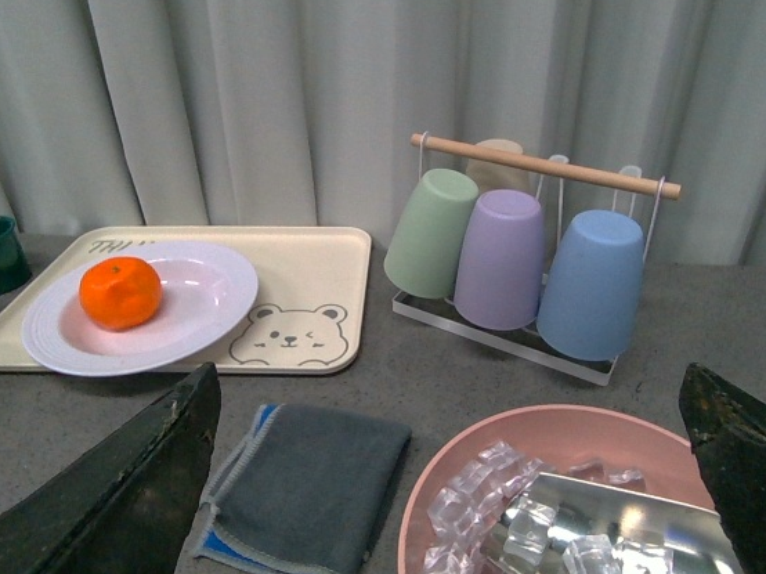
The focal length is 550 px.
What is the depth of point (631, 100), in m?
0.606
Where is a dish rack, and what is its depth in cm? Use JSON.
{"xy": [523, 343], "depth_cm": 53.4}
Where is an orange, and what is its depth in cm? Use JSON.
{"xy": [120, 289], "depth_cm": 54.1}
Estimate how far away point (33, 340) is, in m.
0.504
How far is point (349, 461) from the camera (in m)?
0.406
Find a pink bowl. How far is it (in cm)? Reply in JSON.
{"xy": [566, 434], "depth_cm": 34.6}
